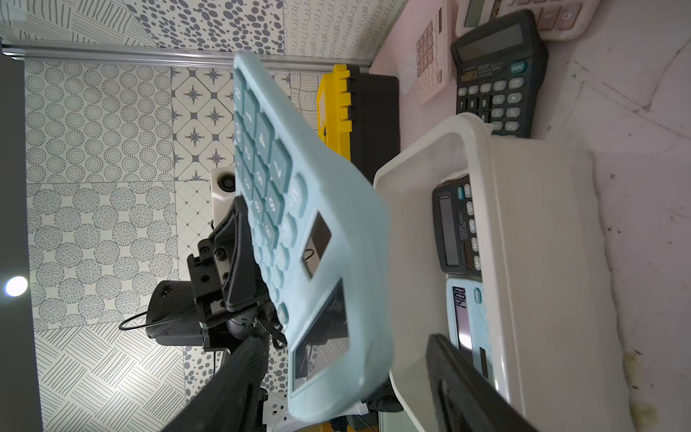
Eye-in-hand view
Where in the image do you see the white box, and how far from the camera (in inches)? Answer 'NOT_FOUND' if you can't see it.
x=486, y=149, 6.5in
